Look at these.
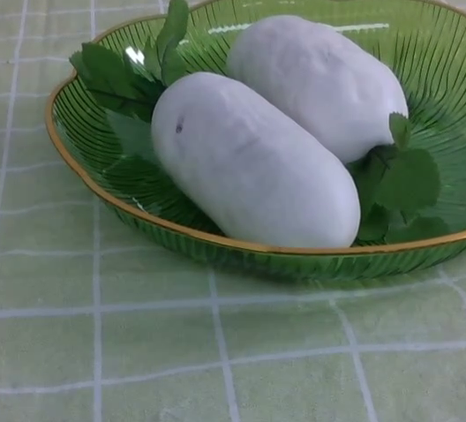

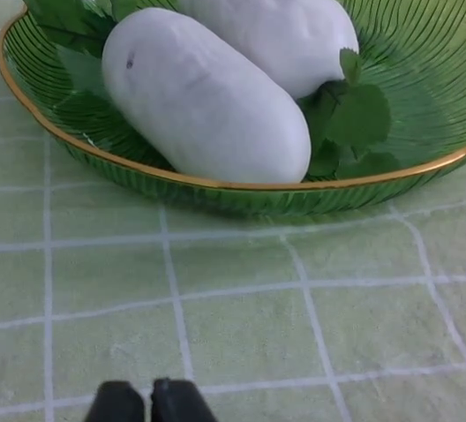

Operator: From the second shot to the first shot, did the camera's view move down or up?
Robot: up
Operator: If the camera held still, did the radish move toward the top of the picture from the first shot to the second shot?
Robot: yes
